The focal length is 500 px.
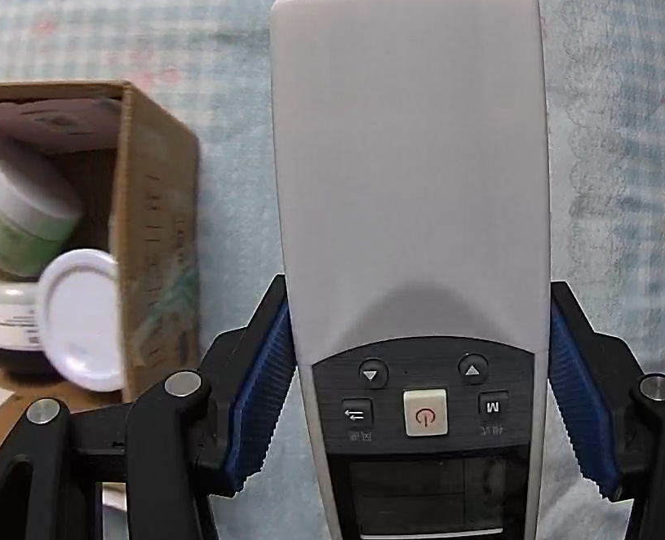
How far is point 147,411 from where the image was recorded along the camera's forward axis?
7.8cm

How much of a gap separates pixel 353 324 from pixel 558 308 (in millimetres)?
43

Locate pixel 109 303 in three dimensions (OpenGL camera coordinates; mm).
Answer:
(-108, -19, -227)

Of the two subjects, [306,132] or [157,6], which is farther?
[157,6]

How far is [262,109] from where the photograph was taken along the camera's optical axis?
0.279 metres

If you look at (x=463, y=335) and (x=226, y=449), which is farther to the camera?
(x=463, y=335)

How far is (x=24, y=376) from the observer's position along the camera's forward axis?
0.261m

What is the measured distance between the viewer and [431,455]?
0.342 ft

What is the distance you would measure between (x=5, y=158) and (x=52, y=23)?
124mm

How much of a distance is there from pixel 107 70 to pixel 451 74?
0.269 meters

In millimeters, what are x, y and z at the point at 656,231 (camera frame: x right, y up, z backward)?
(206, 19, -276)

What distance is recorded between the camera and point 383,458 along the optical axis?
106mm

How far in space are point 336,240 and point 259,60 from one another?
0.713ft

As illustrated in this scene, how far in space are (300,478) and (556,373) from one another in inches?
8.79

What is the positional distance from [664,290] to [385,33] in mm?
285

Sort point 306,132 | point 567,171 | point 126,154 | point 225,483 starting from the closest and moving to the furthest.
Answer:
point 225,483 < point 306,132 < point 126,154 < point 567,171

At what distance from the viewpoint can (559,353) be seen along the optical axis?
96 millimetres

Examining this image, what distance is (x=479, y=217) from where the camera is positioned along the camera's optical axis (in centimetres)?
9.4

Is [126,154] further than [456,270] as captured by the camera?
Yes

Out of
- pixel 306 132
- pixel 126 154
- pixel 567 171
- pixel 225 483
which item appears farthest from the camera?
pixel 567 171

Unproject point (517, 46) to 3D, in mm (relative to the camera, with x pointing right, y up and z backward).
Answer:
(35, 43, -85)

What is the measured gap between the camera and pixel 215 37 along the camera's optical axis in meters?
0.277

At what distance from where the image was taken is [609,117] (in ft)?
0.884
